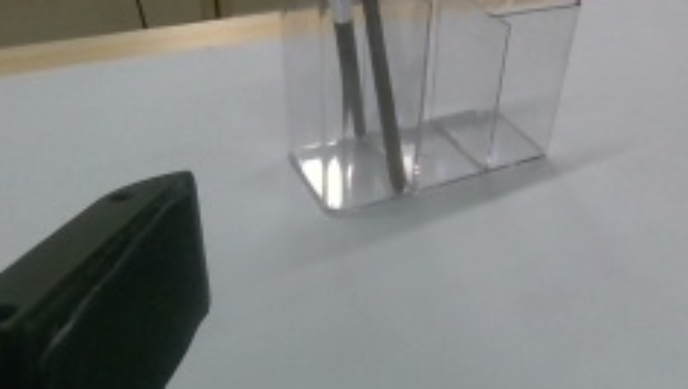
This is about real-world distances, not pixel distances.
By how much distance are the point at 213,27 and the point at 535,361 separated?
387 millimetres

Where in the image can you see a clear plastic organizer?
(431, 68)

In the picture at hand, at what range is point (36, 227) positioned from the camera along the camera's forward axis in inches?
11.19

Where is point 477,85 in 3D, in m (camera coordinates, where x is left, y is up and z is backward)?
(-0.060, 0.049, -0.274)

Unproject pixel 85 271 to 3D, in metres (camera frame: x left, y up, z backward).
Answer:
(0.026, -0.008, -0.070)

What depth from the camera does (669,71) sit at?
0.41 metres

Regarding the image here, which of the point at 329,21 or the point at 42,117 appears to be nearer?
the point at 329,21

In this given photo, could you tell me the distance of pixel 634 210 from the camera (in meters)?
0.29

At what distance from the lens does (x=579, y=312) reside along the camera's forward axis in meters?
0.24

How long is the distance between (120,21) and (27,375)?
1520 mm

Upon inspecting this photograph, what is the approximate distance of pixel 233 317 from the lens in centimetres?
24.2

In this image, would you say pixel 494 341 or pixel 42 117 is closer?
pixel 494 341

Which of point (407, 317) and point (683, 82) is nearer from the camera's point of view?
point (407, 317)

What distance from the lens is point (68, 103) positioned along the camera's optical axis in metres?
0.37

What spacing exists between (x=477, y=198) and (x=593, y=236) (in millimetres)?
56

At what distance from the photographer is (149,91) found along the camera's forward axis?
1.238 ft

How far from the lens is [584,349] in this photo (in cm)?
22.5
